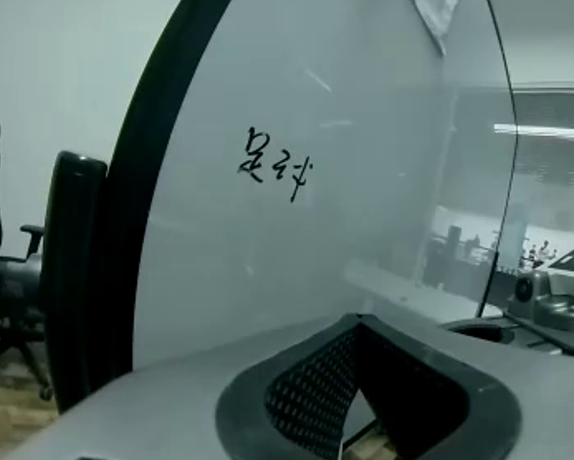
**Point [394, 242] is how far from the camera, in cm? Roughly is fine.**
24 cm

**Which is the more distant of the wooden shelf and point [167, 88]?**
no wooden shelf visible

**Point to the small scribble.**
[273, 162]

